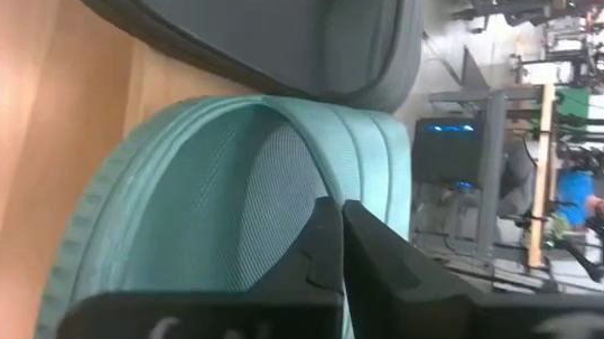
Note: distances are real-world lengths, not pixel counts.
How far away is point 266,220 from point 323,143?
3.4 cm

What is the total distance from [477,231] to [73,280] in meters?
3.257

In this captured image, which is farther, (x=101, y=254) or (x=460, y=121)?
(x=460, y=121)

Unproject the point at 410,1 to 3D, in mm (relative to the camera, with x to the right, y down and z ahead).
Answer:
(55, -85, 183)

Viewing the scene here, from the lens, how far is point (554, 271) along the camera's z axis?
2994 mm

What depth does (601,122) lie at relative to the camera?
289.5 centimetres

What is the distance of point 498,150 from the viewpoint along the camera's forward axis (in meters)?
2.750

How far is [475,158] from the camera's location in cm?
277.9

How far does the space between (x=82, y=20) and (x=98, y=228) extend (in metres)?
0.122

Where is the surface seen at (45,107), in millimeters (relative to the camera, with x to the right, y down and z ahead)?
(-110, -26, 154)

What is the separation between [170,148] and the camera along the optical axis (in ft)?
0.336

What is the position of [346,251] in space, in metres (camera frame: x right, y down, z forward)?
(0.010, 0.019, 0.085)

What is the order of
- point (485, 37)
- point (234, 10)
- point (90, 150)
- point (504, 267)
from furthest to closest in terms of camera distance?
point (485, 37) > point (504, 267) > point (90, 150) > point (234, 10)

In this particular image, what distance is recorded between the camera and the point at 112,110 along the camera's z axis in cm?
17.6

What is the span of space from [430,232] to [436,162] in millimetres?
726

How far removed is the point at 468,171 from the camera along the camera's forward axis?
2.789 metres

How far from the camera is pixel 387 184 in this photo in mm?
149

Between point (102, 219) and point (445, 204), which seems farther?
point (445, 204)

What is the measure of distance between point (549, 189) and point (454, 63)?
4.529 feet

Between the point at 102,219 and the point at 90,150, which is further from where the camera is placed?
the point at 90,150

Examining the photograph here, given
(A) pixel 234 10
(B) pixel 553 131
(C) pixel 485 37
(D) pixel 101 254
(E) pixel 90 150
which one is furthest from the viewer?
(C) pixel 485 37

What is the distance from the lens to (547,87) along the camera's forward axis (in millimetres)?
2683

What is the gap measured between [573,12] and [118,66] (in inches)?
151.74
